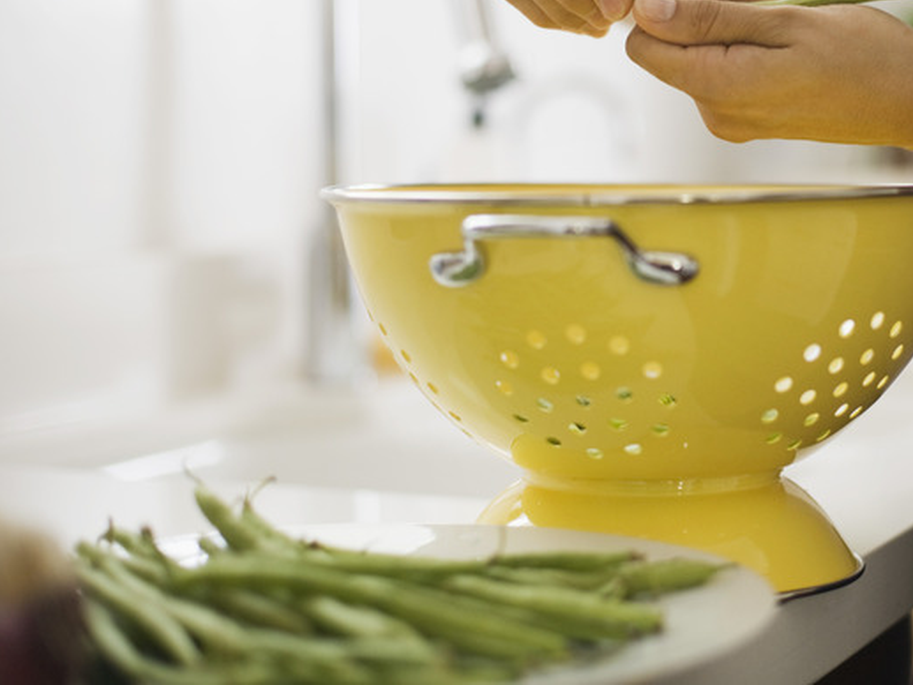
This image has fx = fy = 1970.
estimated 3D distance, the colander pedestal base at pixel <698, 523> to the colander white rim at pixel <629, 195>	15.0 cm
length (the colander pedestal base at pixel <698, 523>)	14.9 cm
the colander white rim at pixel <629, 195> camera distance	72.0 cm
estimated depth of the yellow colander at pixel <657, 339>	74.5 cm
